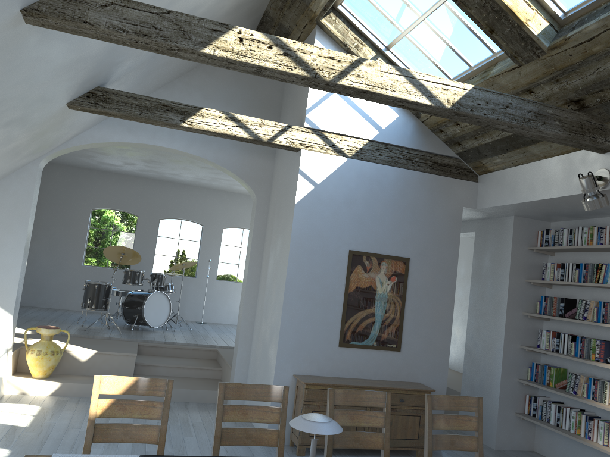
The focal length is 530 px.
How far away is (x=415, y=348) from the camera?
593 centimetres

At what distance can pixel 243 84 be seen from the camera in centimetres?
683

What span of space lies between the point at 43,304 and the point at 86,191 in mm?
2457

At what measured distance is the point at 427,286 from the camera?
6.02 m

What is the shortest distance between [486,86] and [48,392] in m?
5.86

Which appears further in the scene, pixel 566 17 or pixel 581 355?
pixel 581 355

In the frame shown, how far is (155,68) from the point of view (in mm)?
5693

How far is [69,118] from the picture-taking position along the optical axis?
216 inches

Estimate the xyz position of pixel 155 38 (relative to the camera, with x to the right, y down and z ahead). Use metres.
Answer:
(-0.95, -1.20, 3.35)

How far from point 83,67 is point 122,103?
0.70 metres

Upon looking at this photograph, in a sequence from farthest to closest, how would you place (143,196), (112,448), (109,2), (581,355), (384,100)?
1. (143,196)
2. (581,355)
3. (112,448)
4. (384,100)
5. (109,2)

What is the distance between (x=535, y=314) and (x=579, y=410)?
1108mm

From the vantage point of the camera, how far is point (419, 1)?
498cm

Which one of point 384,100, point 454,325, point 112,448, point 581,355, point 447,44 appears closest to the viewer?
point 384,100

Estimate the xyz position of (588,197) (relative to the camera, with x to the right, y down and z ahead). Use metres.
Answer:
(2.42, -0.27, 4.50)

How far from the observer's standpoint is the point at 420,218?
19.8 feet

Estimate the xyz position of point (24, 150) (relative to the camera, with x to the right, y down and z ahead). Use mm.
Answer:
(-2931, -817, 5513)

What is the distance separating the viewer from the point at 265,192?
6.83m

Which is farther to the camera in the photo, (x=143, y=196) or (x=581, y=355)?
(x=143, y=196)

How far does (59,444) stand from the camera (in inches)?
185

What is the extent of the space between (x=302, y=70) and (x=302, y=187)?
2.12 metres

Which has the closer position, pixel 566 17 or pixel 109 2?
pixel 109 2

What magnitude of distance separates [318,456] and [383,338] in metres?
1.41
